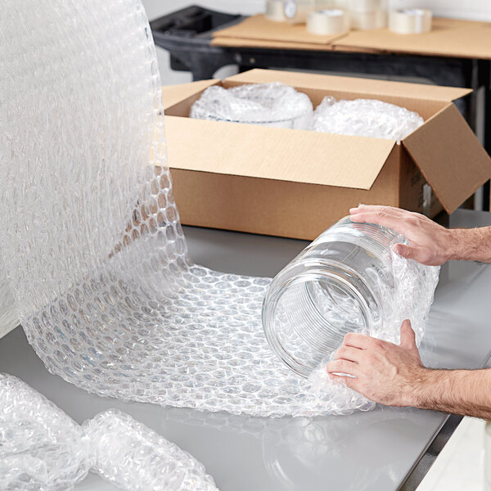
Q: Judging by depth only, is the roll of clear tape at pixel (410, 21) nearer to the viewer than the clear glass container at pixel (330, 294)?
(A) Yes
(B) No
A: B
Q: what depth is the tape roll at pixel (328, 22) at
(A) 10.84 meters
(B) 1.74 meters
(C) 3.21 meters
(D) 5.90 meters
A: C
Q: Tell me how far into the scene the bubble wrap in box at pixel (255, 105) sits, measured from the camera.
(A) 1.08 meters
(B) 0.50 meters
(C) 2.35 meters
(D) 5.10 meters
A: C
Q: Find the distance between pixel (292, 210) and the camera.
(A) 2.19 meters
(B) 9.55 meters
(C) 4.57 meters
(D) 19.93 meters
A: A
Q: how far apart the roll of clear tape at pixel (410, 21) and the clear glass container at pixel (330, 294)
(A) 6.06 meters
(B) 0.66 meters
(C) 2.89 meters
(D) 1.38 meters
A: D
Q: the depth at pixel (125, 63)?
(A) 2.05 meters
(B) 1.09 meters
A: A
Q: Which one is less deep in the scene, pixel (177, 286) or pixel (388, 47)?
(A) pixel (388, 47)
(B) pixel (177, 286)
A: B
